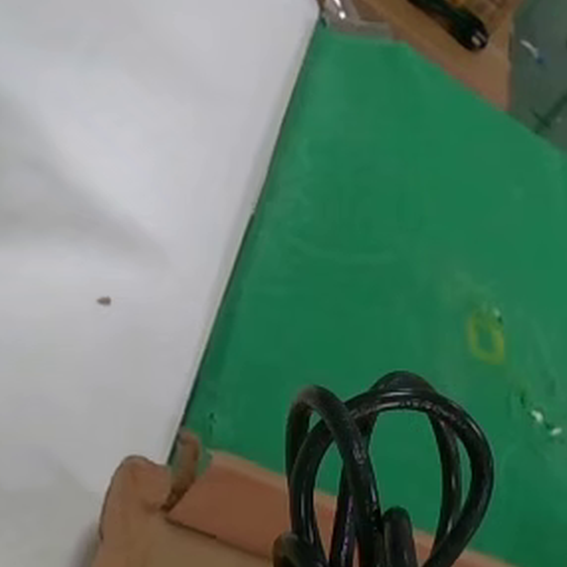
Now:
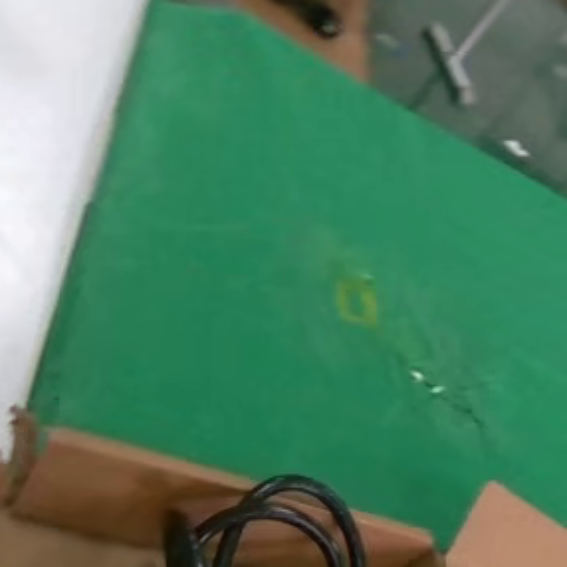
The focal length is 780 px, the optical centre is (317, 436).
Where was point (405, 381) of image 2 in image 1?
[525, 421]
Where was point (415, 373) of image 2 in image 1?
[535, 413]
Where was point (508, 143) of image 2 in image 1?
out of view
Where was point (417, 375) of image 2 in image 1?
[537, 415]
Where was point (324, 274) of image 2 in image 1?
[457, 309]
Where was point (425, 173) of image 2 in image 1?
[563, 210]
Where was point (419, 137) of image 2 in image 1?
[560, 173]
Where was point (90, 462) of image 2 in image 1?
[243, 484]
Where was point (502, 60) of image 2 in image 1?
out of view
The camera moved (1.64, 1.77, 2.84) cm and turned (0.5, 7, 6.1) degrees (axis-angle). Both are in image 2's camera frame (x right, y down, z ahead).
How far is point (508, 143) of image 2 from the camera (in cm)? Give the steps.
In image 1: out of view, so can't triangulate
Depth ≈ 316.7 cm
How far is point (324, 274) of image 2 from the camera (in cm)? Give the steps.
In image 1: (457, 309)
Lens distortion: small
With the camera's turn undone = (457, 309) rotated by (-0.5, -7, -6.1) degrees = (347, 309)
Disparity in y = 309 − 274 = 35 px
Pixels from centre = 309 − 436 = -127 px
Depth = (focal length × move down − pixels from centre × move ahead) ÷ disparity = (780 × 1.77 − (-127) × 2.84) ÷ 35 = (1380.6 − (-360.68)) ÷ 35 = 1741.28 ÷ 35 = 49.8 cm
